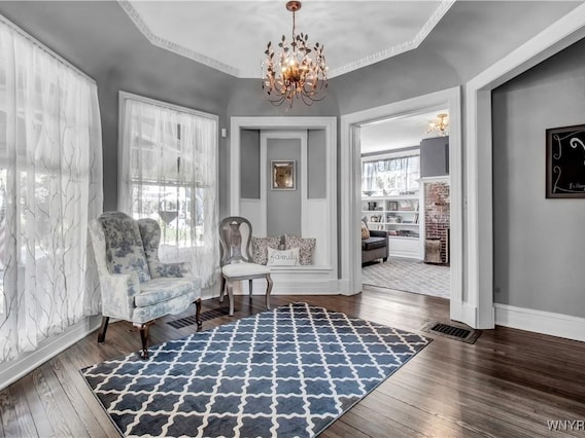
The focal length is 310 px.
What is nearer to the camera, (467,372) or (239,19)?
(467,372)

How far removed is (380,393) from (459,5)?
3006 mm

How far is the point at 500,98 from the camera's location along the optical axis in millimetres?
3306

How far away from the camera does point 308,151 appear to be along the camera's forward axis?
4738mm

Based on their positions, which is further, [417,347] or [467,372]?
[417,347]

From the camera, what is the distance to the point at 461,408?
1877 mm

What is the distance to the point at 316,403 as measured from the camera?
6.23ft

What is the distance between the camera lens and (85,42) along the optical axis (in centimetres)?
263

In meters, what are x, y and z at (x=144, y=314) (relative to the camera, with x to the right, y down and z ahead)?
(-1.22, 0.78, 2.49)

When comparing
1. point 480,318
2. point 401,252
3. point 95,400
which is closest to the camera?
point 95,400

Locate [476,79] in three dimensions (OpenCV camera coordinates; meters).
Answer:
(1.80, -1.37, 3.14)

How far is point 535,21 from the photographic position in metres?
2.37

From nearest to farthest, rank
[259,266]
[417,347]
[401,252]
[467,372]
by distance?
[467,372] < [417,347] < [259,266] < [401,252]

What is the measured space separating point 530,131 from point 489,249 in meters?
1.22

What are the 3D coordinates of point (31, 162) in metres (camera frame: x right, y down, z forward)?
(-1.94, -0.42, 2.22)

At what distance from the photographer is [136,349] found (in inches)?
103

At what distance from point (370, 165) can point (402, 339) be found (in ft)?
22.4

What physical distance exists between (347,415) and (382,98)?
3540mm

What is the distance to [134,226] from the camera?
3075 millimetres

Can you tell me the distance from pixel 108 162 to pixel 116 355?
1891 millimetres

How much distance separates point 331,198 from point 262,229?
1.15m

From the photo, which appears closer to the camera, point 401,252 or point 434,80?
point 434,80

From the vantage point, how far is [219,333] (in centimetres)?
296
